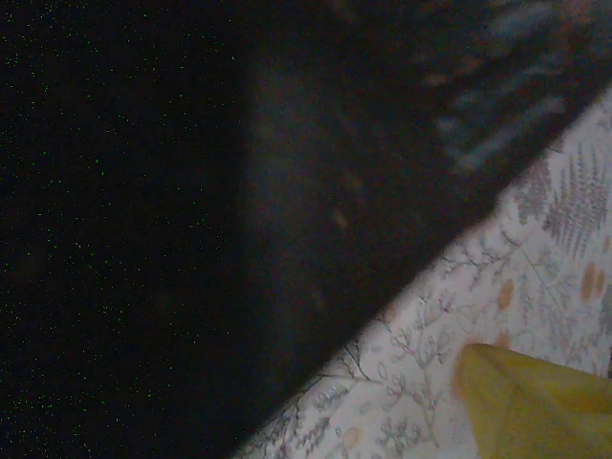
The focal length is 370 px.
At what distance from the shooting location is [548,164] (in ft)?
0.856

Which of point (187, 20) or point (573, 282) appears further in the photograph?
point (573, 282)

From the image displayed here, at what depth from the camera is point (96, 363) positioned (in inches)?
3.70

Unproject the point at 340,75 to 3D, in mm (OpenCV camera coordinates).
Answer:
(11, -56, 133)

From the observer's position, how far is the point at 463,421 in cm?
22.2

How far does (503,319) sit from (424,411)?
0.090 m

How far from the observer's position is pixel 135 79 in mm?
92

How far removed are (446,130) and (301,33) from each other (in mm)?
91

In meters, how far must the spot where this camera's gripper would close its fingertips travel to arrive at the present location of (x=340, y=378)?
0.064

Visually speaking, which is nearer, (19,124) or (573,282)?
(19,124)

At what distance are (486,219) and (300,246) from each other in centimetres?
13.3

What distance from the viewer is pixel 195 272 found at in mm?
108

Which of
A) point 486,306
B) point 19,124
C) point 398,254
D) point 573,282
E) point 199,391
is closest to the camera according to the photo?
point 19,124

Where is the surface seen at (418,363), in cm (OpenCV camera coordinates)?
(5.4, 6.7, 18.5)

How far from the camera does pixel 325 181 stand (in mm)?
134

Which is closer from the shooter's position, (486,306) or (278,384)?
(278,384)

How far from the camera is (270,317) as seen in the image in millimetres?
126

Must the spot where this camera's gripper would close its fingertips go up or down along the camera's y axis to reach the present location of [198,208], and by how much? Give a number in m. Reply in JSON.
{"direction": "up", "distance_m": 0.040}

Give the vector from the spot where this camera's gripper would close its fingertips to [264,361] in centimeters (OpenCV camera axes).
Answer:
(-1.7, 1.1, 3.3)

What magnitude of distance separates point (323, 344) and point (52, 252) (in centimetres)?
9.5

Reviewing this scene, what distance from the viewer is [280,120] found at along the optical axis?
0.120 metres

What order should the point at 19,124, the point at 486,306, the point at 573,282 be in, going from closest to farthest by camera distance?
1. the point at 19,124
2. the point at 486,306
3. the point at 573,282

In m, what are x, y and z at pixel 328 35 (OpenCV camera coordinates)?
(0.007, -0.067, 0.128)

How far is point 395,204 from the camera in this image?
160mm

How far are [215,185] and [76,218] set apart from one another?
0.036 metres

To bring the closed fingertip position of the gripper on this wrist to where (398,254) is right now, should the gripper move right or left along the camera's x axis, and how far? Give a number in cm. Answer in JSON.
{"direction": "right", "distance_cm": 3.8}
